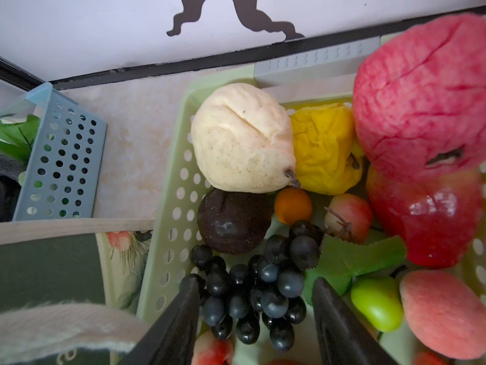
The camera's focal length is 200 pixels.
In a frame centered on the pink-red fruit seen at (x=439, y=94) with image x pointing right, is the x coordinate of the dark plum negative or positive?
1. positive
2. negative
2. negative
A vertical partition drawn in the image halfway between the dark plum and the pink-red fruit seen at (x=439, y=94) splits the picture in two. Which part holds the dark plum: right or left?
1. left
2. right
1. left
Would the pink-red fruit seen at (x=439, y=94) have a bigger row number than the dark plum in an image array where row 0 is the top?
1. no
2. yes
1. no
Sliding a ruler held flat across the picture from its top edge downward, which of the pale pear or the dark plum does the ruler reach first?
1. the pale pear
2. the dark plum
1. the pale pear
